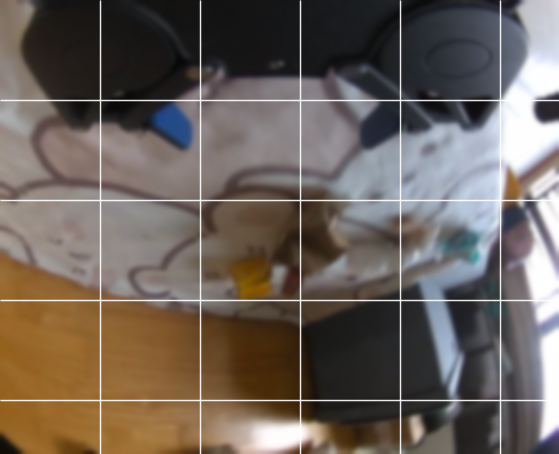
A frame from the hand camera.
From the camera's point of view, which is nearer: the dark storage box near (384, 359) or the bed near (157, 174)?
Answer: The bed
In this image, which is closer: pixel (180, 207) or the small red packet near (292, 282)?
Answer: Pixel (180, 207)
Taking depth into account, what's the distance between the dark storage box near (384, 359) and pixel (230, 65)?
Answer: Roughly 662 mm
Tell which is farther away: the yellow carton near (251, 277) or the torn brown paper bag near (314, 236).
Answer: The yellow carton
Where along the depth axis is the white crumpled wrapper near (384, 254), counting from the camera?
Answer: Roughly 345 mm
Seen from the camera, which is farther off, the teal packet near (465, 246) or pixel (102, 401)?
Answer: The teal packet near (465, 246)
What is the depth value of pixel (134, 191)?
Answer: Roughly 215 mm
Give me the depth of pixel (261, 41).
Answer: Roughly 47 mm
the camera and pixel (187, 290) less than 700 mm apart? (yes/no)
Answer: Yes
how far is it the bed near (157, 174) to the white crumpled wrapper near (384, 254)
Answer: Roughly 307 mm
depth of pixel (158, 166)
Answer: Roughly 197 mm
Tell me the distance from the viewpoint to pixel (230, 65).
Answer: Roughly 54 mm
